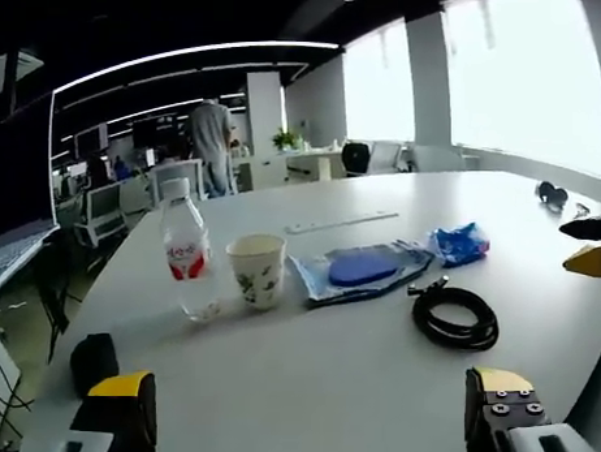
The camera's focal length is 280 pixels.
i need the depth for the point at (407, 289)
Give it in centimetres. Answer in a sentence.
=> The point at (407, 289) is at a depth of 33.3 cm.
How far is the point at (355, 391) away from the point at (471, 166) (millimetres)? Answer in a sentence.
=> The 3D distance between the point at (355, 391) and the point at (471, 166) comes to 2731 mm.
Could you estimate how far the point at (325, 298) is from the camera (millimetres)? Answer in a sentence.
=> The point at (325, 298) is at a depth of 338 mm.
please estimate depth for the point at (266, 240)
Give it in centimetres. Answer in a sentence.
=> The estimated depth of the point at (266, 240) from the camera is 36.2 cm.
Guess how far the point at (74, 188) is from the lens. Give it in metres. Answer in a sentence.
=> The distance from the camera to the point at (74, 188) is 3.929 m.
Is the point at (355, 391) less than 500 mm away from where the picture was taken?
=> Yes.
